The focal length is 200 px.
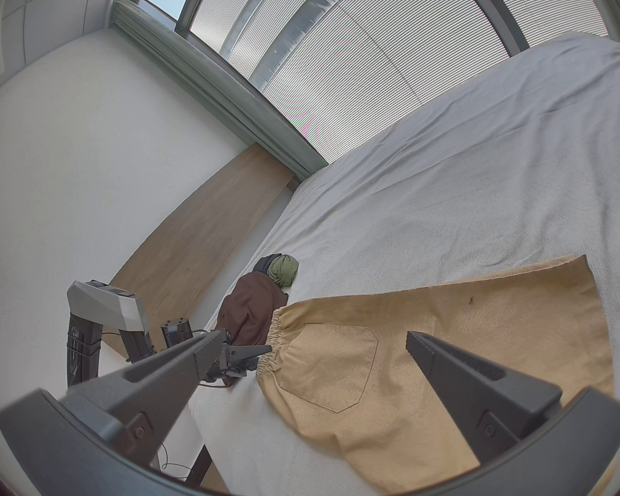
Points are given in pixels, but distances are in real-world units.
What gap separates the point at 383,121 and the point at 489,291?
120.1 centimetres

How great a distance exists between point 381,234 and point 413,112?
821mm

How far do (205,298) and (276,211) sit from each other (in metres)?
0.705

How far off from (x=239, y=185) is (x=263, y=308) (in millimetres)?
929

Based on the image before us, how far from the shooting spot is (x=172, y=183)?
974mm

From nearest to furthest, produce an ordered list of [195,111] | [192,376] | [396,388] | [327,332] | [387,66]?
1. [192,376]
2. [396,388]
3. [327,332]
4. [387,66]
5. [195,111]

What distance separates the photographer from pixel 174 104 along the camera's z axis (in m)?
1.039

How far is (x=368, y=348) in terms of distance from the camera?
0.254 metres

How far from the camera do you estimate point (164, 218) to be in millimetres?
916

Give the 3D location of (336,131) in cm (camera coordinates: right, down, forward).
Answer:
(17.6, -76.6, 118.4)

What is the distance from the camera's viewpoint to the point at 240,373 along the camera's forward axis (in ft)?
1.068

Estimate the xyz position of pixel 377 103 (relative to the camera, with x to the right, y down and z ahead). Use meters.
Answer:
(0.395, -0.839, 0.954)

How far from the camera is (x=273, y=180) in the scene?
1342 mm

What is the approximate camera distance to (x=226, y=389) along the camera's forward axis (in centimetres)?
43.3

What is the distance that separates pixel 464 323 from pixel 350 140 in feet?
4.248

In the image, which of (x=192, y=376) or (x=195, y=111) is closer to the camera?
(x=192, y=376)

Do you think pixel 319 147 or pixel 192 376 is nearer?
pixel 192 376

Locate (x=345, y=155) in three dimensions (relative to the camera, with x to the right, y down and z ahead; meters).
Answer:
(0.220, -0.566, 1.142)

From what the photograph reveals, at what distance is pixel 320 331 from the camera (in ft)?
1.040

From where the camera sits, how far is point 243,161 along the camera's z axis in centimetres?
124.3

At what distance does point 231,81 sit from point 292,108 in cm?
45.4

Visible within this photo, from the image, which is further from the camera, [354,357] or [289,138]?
[289,138]

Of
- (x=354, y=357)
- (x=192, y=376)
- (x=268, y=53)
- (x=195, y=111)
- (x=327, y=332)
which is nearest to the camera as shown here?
(x=192, y=376)
